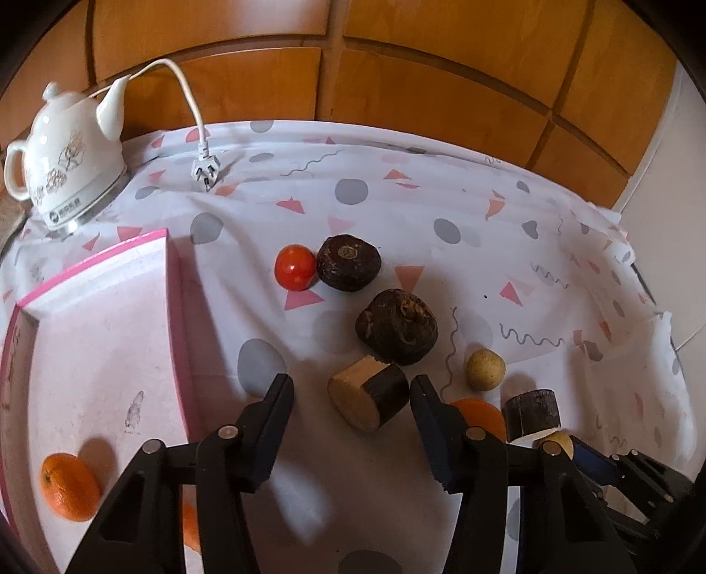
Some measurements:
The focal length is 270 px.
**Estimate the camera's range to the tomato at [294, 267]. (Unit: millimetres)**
161 mm

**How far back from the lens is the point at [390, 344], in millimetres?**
147 mm

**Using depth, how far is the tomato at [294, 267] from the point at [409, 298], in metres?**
0.071 m

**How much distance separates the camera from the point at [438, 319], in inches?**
7.3 in

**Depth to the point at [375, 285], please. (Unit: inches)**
7.6 in

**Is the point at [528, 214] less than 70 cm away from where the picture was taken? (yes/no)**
Yes

